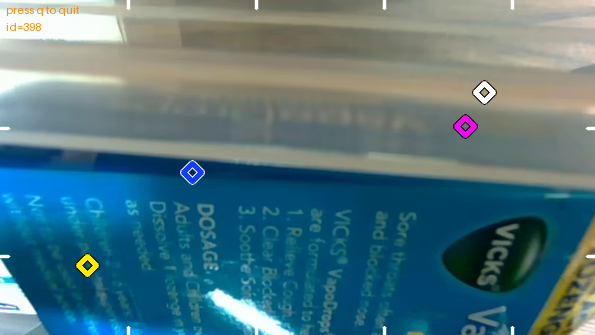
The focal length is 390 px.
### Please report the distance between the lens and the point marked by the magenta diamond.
About 136mm.

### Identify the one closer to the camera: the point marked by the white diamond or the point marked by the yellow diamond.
The point marked by the yellow diamond.

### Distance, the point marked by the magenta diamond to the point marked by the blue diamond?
About 115mm.

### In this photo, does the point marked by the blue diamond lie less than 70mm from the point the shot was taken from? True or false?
True.

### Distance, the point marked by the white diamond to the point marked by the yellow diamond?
About 123mm.

